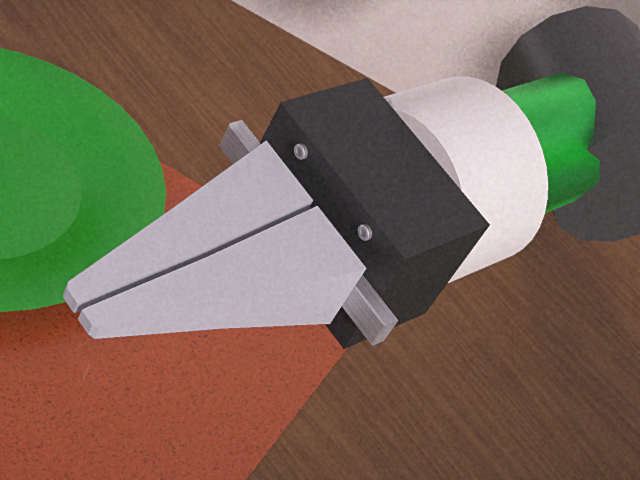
The spot at pixel (583, 209) has a depth from the camera of 52.9 centimeters.
In this image, the depth of the spot at pixel (543, 250) is roughly 80.8 centimeters.
The distance from the camera to the spot at pixel (52, 157) is 73.9 centimeters.
